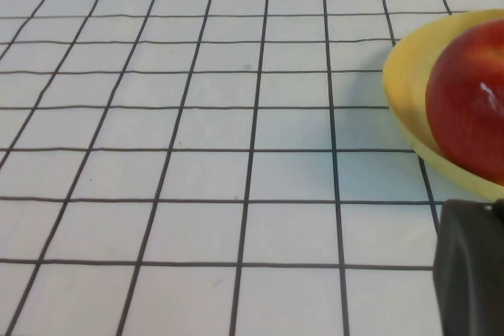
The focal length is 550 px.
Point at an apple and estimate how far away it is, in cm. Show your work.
Position in the image: (496, 98)
Opposite edges: (495, 20), (495, 181)
Size in pixels = 181 - 20 = 161 px
Physical size ≈ 7.9 cm
Distance = focal length · physical size / size in pixels = 550 · 7.9 / 161 = 27.0 cm
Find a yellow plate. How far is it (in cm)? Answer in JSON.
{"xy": [411, 60], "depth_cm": 36.4}
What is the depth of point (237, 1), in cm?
46.3
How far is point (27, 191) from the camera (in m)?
0.31
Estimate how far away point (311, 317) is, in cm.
23.9
